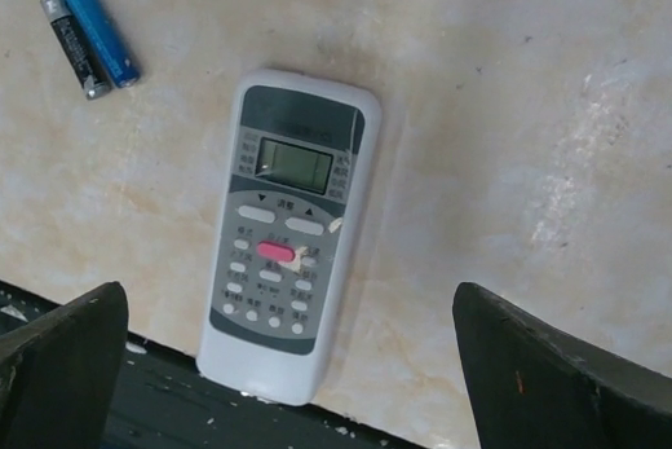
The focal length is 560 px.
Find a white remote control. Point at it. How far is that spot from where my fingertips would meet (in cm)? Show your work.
Where the fingertips would meet: pixel (290, 293), depth ≈ 14.9 cm
White remote control: pixel (287, 238), depth ≈ 21.3 cm
Ahead = object depth - fingertip depth = 21.3 - 14.9 = 6.4 cm
Right of the fingertips ≈ -0.3 cm
Down from the fingertips ≈ -1.2 cm
Distance = √(ahead² + right² + down²) = √(6.4² + (-0.3)² + (-1.2)²) = 6.5 cm
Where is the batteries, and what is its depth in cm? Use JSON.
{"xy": [89, 36], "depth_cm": 21.7}
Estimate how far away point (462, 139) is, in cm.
20.5
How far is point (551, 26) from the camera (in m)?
0.188
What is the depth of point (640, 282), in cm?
20.5
